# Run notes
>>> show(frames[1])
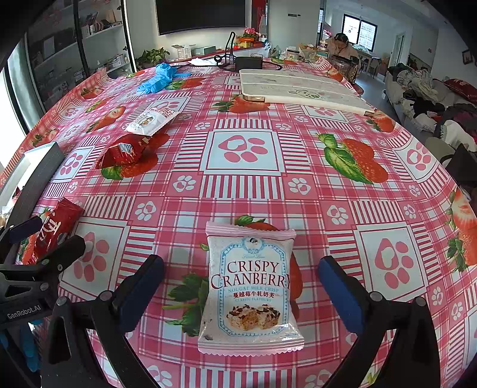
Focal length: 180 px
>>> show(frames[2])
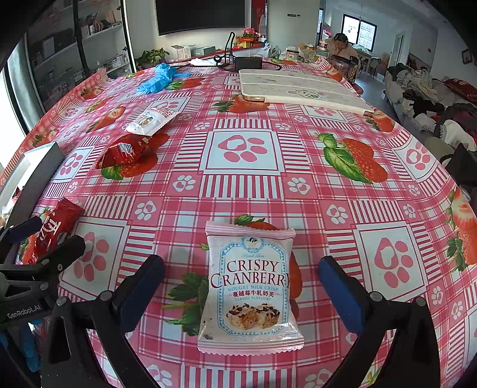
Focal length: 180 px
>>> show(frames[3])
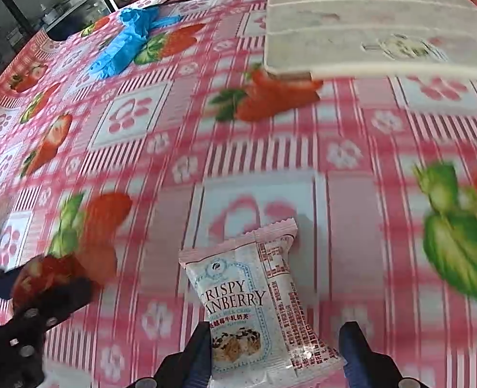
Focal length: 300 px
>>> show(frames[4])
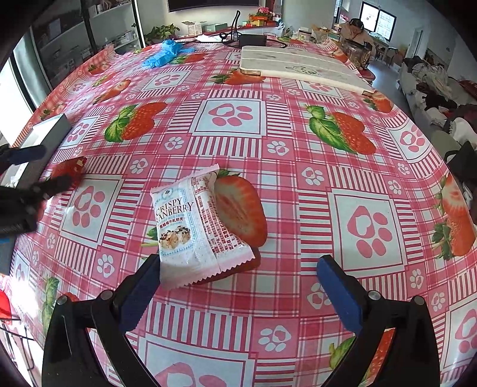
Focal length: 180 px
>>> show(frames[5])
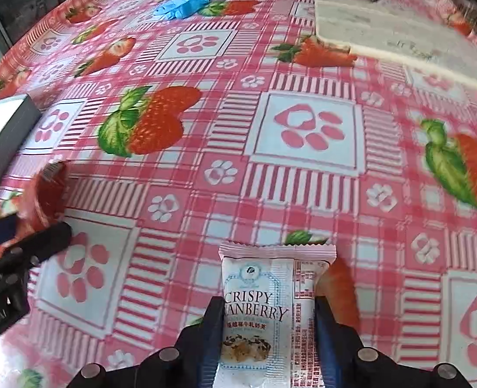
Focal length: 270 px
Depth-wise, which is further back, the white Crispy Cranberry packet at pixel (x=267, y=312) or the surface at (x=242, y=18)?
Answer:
That would be the surface at (x=242, y=18).
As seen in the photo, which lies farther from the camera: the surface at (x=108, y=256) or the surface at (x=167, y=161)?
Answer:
The surface at (x=167, y=161) is the farther one.
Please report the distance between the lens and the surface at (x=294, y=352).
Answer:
The depth is 0.091 m.
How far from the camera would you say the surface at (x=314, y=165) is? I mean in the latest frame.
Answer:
The depth is 0.158 m.
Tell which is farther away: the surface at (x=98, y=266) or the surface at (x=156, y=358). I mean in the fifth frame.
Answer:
The surface at (x=98, y=266), I'd say.
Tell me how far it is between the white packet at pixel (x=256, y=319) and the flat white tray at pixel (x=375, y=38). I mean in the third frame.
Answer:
roughly 0.223 m
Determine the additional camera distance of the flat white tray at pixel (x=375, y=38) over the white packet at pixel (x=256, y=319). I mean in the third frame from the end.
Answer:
Looks like 0.097 m.
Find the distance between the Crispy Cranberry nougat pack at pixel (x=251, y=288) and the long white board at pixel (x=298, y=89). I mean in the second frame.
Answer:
Straight line: 0.312 m.
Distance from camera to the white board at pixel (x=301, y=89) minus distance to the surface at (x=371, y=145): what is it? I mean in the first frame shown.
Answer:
Estimated 0.071 m.
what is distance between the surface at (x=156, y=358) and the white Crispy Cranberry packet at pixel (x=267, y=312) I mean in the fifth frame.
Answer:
My estimate is 0.050 m.
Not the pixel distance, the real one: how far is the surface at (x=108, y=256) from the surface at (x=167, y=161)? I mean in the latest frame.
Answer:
About 0.070 m.
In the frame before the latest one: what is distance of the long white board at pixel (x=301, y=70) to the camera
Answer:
0.235 m.
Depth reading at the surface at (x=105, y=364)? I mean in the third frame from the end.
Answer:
Around 0.136 m.
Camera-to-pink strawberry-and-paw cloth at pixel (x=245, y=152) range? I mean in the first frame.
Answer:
Depth: 0.172 m.
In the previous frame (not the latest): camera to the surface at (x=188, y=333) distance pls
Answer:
Approximately 0.089 m.
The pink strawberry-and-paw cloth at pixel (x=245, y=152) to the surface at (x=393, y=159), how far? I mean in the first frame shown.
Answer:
The distance is about 0.202 m.
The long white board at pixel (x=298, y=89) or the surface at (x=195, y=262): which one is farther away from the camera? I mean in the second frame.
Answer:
The long white board at pixel (x=298, y=89), by depth.
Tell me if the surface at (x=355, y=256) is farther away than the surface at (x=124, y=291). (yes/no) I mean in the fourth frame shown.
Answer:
yes
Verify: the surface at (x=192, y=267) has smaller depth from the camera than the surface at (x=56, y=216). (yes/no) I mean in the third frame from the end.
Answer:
yes
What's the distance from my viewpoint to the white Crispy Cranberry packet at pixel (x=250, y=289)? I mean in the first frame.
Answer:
Its depth is about 0.084 m.
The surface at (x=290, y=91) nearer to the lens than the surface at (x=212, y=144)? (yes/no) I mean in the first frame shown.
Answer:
no
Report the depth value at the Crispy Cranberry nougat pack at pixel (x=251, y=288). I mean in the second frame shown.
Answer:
Approximately 0.084 m.
